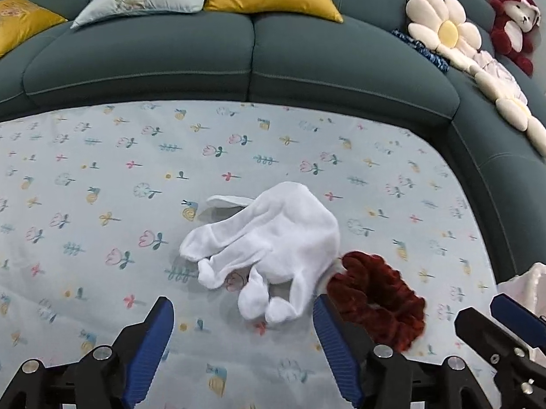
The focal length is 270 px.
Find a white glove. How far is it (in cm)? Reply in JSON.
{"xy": [285, 233], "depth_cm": 18.9}
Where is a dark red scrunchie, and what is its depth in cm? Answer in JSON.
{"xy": [370, 296], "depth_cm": 17.9}
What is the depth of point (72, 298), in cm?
17.4
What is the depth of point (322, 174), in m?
0.254
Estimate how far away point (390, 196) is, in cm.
24.9
